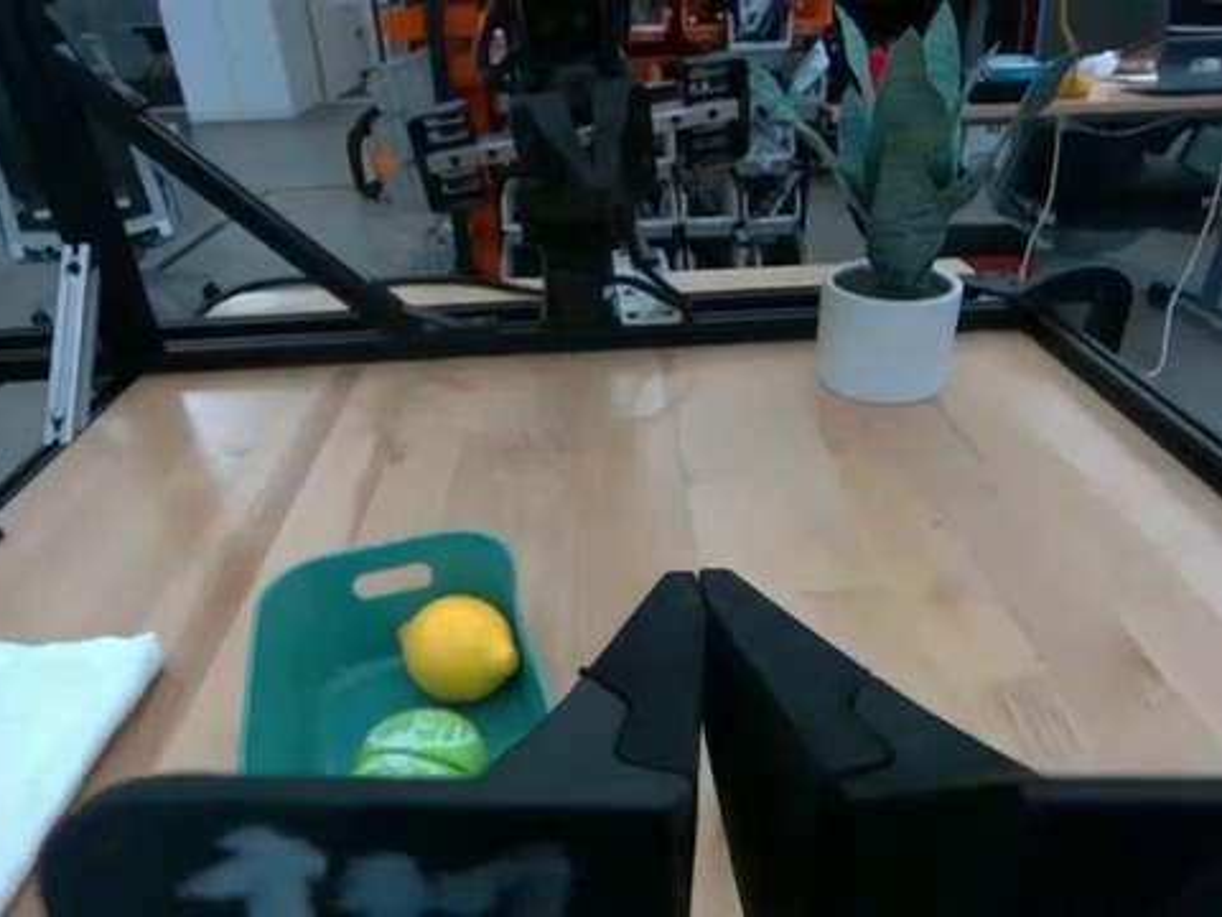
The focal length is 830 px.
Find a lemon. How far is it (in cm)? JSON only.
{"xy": [454, 638], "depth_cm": 33.2}
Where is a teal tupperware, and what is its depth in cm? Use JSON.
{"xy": [332, 683], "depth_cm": 35.7}
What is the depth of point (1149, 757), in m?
0.32
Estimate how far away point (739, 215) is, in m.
2.16
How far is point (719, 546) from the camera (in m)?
0.44
